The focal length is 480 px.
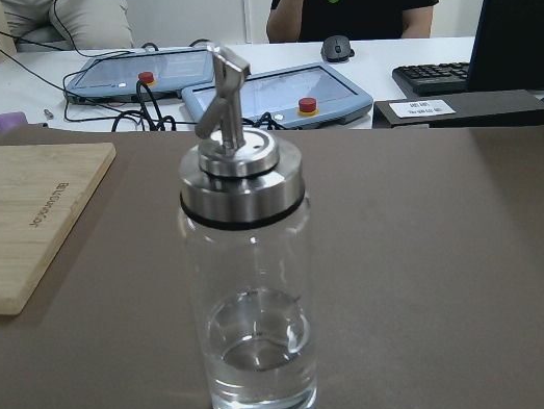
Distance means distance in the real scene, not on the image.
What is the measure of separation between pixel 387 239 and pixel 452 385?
0.447ft

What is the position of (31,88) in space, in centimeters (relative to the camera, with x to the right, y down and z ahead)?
(-52.8, -25.4, 103.0)

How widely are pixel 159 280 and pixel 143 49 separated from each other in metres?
1.00

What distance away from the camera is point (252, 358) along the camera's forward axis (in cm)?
22.1

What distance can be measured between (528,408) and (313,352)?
13.3 cm

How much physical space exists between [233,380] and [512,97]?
0.65 m

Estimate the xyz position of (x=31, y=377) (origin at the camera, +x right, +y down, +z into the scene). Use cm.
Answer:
(-15.4, 11.1, 30.7)

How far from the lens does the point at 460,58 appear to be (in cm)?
104.4

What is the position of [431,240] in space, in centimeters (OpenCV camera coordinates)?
(13.0, 3.0, 40.1)

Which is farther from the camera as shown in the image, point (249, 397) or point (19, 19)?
point (19, 19)

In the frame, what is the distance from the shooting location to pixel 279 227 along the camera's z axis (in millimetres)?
191

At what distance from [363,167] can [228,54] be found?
1.141ft

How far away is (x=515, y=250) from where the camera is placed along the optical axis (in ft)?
1.27

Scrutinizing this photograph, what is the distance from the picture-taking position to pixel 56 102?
0.96m

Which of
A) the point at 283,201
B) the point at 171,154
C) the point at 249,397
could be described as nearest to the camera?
the point at 283,201

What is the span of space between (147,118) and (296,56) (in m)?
0.53

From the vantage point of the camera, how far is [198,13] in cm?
235.8

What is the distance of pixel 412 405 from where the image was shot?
285mm

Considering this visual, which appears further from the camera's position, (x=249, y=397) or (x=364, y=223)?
(x=364, y=223)

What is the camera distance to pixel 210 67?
3.247 feet

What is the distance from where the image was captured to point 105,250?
0.41 meters

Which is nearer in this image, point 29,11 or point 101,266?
point 101,266

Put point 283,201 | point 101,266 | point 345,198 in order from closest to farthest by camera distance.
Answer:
point 283,201
point 101,266
point 345,198
